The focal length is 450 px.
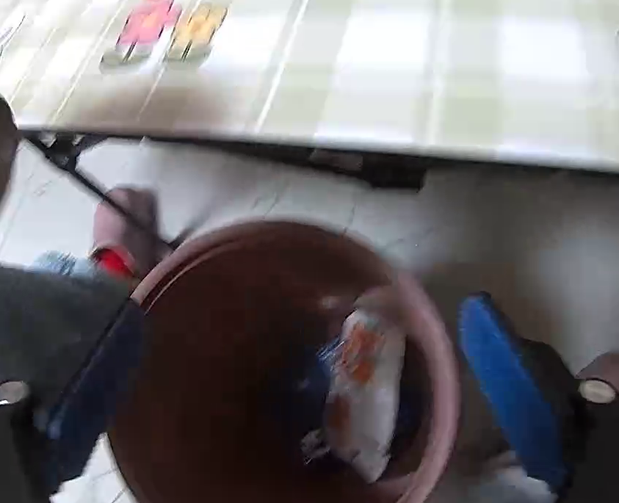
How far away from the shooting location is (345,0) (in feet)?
0.599

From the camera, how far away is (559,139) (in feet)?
0.441

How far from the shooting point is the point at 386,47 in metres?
0.167

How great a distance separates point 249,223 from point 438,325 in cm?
15.6

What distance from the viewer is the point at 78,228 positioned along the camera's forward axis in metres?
0.848

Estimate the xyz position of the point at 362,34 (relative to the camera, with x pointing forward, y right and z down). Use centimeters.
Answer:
(17.2, 2.2, -8.9)

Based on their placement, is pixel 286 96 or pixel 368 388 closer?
pixel 286 96

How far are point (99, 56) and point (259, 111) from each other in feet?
0.414

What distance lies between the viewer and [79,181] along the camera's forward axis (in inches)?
20.90

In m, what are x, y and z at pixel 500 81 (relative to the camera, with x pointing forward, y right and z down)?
(0.148, 0.071, -0.061)

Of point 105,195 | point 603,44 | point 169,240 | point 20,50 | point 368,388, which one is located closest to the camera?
point 603,44

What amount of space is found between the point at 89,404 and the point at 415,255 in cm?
59.9

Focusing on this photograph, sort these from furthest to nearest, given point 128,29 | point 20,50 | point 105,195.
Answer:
1. point 105,195
2. point 20,50
3. point 128,29

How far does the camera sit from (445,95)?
15.2 centimetres

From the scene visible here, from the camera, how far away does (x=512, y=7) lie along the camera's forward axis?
15.6 centimetres

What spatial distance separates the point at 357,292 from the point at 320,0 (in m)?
0.283

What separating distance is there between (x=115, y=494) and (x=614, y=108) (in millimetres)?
849

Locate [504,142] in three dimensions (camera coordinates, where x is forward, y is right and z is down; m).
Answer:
(0.140, 0.066, -0.035)

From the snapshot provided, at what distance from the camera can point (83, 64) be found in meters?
0.226

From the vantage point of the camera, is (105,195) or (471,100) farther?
(105,195)

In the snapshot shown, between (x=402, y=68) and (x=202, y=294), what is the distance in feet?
0.915

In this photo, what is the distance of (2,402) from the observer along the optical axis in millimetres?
69

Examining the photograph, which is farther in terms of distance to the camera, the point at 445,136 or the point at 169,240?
the point at 169,240
